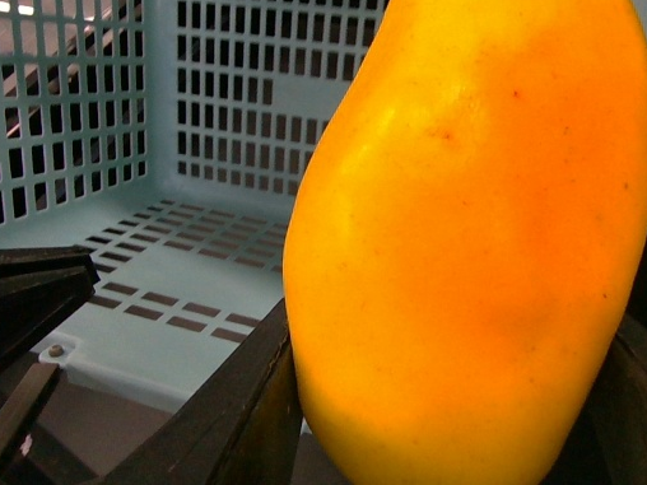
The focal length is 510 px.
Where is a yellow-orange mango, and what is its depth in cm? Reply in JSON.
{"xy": [466, 237], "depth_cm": 6.6}
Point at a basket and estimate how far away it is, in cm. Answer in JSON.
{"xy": [180, 23], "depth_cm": 41.5}
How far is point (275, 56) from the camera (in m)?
0.41
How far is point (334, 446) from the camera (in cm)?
7.5
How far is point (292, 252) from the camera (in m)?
0.07
